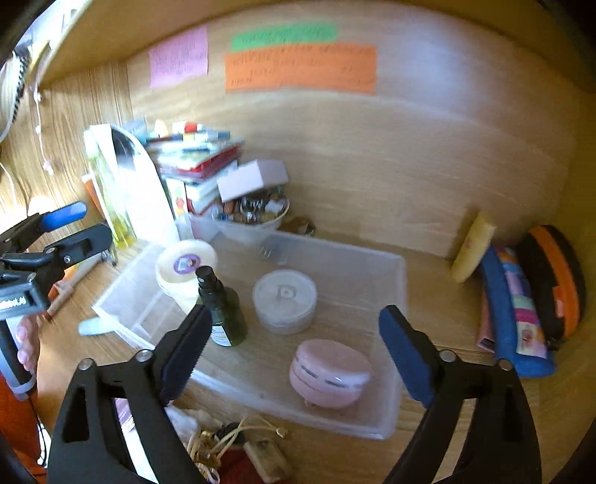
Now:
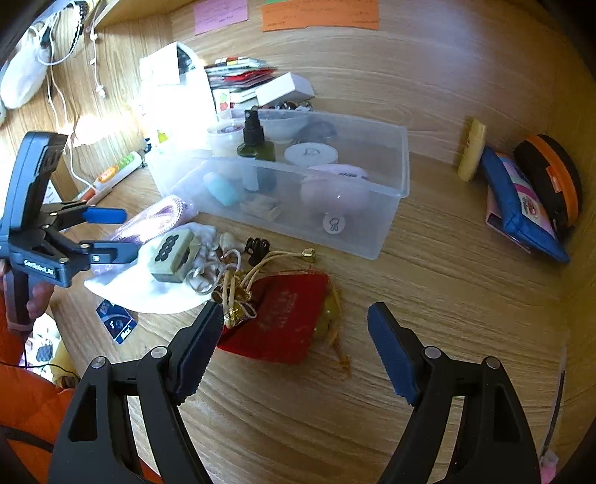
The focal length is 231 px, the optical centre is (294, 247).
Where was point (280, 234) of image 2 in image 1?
[253, 409]
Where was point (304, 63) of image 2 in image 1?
[277, 136]
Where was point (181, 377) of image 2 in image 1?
on the gripper
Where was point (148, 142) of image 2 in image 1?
[107, 224]
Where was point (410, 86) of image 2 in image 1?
[408, 171]
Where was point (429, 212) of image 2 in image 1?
hidden
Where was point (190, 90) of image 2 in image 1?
[140, 180]
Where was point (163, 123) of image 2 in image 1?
[118, 211]
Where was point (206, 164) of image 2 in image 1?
hidden
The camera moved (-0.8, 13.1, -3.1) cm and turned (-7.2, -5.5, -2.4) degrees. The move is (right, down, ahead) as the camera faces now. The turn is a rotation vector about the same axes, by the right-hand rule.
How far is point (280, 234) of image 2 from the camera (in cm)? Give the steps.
In image 1: (253, 409)
Lens distortion: too large to triangulate
Depth: about 21.5 cm
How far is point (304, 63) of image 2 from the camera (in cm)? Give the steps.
In image 1: (277, 136)
Lens distortion: too large to triangulate
Depth: about 30.8 cm
